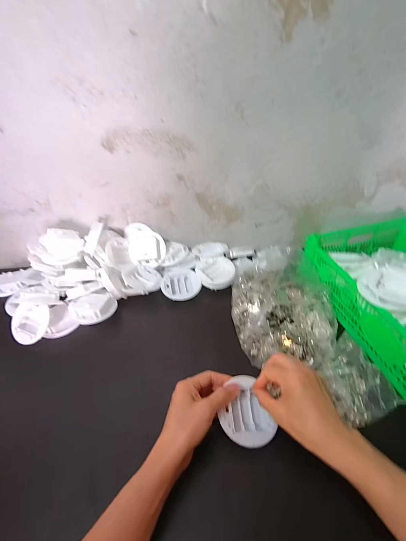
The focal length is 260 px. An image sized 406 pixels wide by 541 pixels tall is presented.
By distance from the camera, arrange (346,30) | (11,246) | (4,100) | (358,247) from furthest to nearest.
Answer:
(11,246) → (358,247) → (4,100) → (346,30)

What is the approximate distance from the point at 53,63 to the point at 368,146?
0.61 meters

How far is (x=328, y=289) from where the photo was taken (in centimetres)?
51.8

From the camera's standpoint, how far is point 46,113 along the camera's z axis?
0.51 meters

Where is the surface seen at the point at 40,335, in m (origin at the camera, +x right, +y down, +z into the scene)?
(-0.307, 0.124, 0.515)

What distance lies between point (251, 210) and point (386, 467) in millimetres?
510

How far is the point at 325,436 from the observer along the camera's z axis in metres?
0.28

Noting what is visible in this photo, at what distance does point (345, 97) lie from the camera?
1.564 ft

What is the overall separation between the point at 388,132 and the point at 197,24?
0.42 meters

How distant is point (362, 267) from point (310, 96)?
0.33 m

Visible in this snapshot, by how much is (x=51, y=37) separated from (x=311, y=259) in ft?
1.99

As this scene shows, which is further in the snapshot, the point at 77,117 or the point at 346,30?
the point at 77,117

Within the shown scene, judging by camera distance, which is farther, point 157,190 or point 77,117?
point 157,190

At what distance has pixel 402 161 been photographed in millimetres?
551

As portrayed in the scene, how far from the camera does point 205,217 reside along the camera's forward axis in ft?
2.09

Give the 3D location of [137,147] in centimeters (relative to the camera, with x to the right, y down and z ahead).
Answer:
(-13.2, -25.0, 54.3)

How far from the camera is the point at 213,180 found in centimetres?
58.0

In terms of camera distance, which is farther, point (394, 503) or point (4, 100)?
point (4, 100)

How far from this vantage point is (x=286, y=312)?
509 mm

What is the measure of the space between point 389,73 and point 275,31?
0.730ft

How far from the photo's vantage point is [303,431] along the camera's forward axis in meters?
0.29

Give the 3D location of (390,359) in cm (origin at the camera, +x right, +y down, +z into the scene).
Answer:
(29.9, 14.1, 39.8)

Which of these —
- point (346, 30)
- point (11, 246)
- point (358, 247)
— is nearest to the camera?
point (346, 30)
